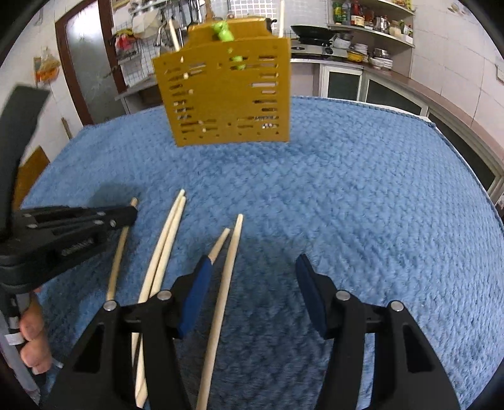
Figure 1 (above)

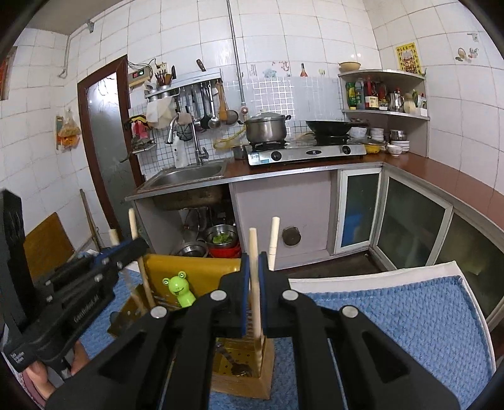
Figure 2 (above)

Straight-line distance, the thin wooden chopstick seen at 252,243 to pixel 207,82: 141.2 cm.
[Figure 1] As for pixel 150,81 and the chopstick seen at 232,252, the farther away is pixel 150,81.
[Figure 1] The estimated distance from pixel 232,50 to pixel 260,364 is 26.1 cm.
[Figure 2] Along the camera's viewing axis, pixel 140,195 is 94.9 cm out.
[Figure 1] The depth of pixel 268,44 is 14.2 cm.
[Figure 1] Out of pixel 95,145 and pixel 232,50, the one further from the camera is pixel 95,145.
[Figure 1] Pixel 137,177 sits 21.0 cm from the camera.
